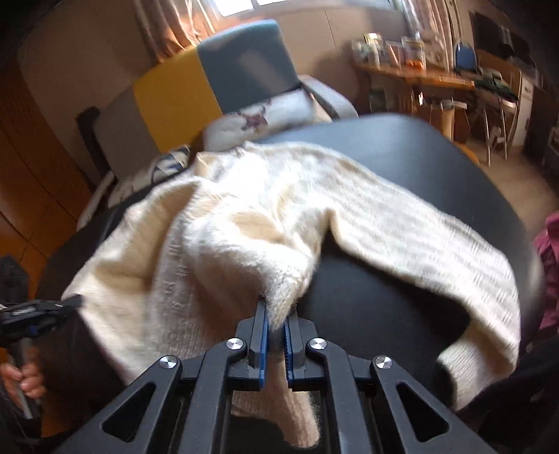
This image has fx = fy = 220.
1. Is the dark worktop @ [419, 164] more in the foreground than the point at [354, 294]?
no
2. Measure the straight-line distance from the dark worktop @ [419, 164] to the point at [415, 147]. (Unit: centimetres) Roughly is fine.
Looks like 5 centimetres.
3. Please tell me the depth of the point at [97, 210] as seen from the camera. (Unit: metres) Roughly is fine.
It's 0.79 metres away.
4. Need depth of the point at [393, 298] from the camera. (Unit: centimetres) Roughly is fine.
Roughly 17 centimetres from the viewpoint.
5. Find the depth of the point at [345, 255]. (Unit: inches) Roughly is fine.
I'd say 8 inches.
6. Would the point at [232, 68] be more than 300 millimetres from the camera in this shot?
yes
